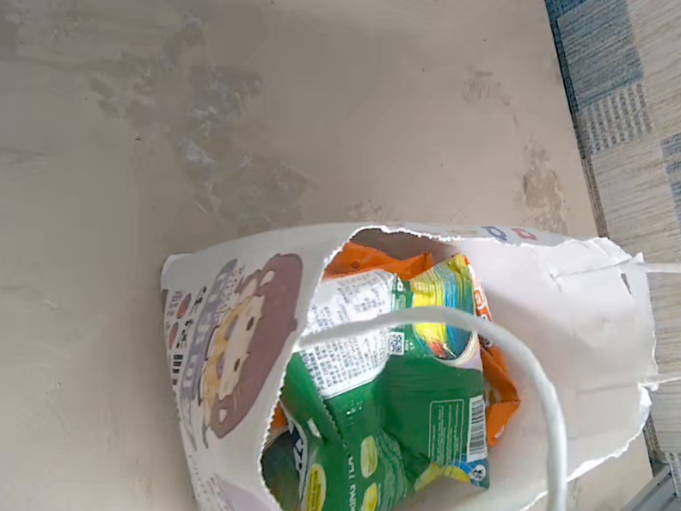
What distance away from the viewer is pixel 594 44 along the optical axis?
0.788 metres

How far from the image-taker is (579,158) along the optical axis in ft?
2.715

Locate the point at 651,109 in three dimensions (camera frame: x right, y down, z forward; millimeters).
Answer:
(423, -190, 726)

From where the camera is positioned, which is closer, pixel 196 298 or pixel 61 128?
pixel 196 298

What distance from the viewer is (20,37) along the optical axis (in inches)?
17.12

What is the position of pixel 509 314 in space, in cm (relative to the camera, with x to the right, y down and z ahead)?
(11.1, 3.6, 36.7)

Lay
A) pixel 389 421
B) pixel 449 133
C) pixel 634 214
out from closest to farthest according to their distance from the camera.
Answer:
pixel 389 421, pixel 449 133, pixel 634 214

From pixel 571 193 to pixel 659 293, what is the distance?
7.50 inches

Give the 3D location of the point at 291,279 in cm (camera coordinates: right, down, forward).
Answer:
(-1.6, 0.9, 23.4)

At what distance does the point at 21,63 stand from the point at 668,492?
0.864m

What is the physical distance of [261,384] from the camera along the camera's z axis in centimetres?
21.3

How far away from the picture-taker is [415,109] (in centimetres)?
61.4

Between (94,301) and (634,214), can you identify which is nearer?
(94,301)

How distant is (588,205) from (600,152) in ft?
0.301

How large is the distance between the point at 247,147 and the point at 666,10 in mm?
575

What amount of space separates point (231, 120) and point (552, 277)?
289mm

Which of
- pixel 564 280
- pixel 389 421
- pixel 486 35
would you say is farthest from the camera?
pixel 486 35

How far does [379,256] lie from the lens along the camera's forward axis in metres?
0.326

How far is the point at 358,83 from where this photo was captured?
0.580 metres

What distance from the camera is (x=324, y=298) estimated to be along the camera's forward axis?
0.294 m

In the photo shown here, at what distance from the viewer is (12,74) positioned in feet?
1.404

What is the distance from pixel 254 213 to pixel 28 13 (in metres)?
0.181

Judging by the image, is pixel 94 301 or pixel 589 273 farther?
pixel 94 301
